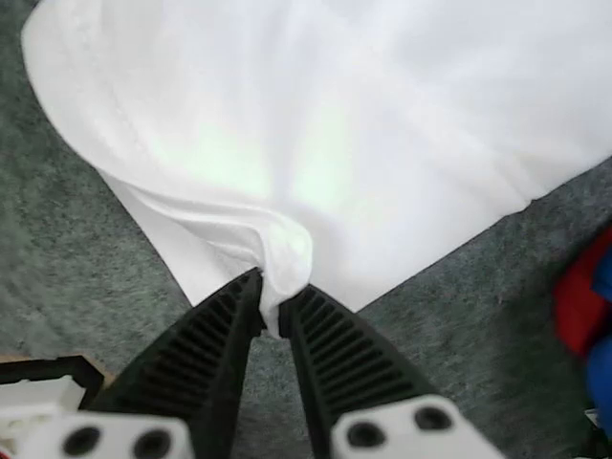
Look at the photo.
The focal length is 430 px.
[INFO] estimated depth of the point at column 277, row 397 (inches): 7.1
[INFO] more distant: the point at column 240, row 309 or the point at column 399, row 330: point at column 399, row 330
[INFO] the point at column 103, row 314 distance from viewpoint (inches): 6.2
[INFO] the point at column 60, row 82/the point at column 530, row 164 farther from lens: point at column 530, row 164
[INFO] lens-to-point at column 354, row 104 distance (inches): 5.4
